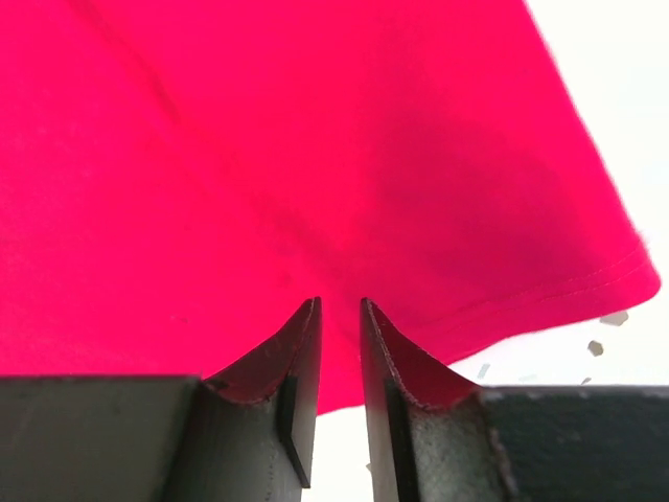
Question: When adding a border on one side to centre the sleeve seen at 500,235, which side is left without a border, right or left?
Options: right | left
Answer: left

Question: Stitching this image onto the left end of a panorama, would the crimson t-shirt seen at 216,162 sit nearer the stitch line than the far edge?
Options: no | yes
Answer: no

